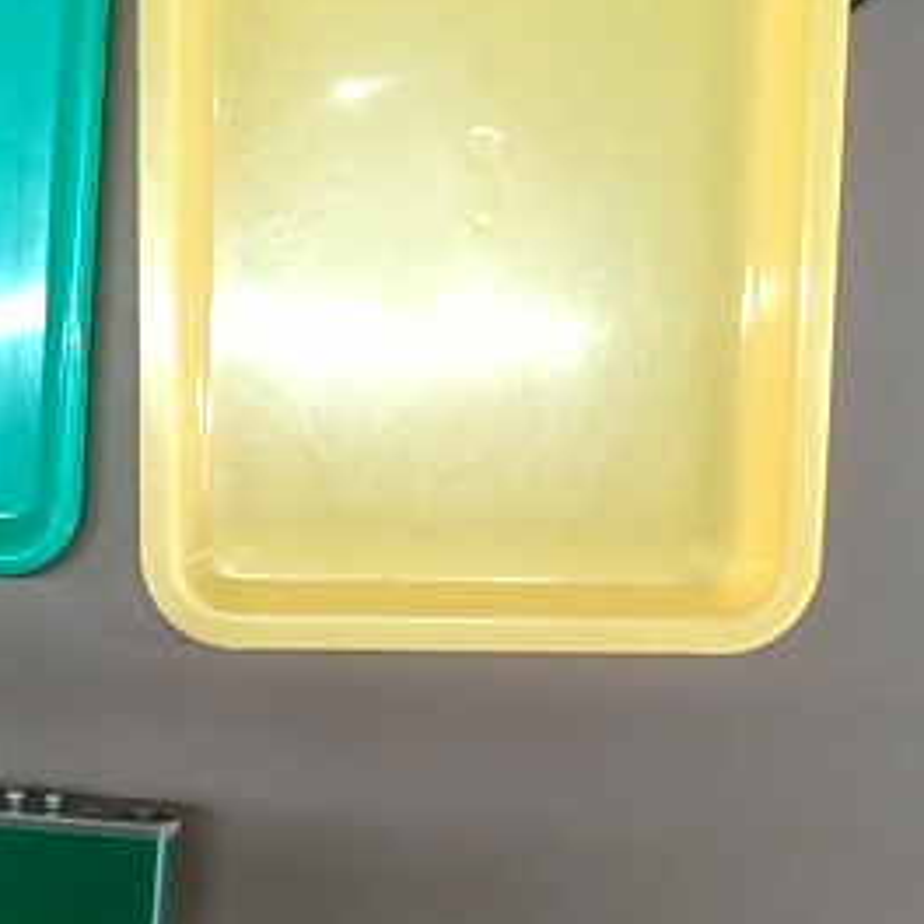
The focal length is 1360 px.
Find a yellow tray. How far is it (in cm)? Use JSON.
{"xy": [491, 26], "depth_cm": 52.9}
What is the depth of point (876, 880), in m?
0.570
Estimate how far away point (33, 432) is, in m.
0.542
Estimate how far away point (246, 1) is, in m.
0.526
